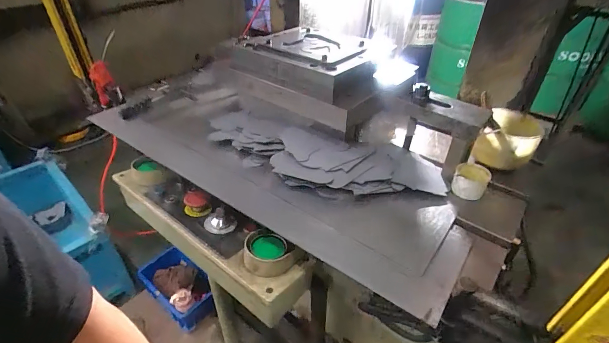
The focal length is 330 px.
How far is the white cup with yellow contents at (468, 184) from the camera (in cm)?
67.1
